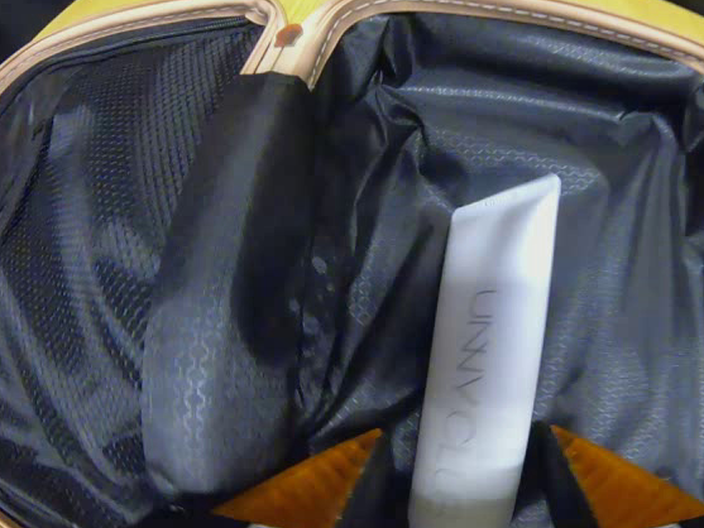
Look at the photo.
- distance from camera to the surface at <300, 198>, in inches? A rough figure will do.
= 5
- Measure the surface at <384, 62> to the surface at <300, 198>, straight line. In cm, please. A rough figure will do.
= 10
